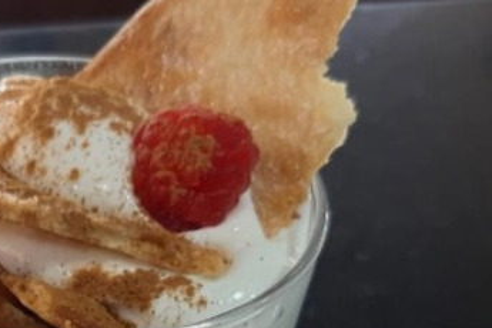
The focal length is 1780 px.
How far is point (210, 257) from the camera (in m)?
0.289
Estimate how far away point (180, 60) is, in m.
0.318
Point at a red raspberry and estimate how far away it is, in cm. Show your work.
Pixel: (191, 166)
Opposite edges: (144, 208), (241, 121)
Size in pixels = √((241 - 144)² + (208 - 121)²) = 130 px
True size ≈ 2.2 cm
Depth = focal length × true size / size in pixels = 1780 × 2.2 / 130 = 30.1 cm
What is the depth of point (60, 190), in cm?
29.9
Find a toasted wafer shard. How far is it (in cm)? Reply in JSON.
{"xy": [2, 201], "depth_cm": 28.1}
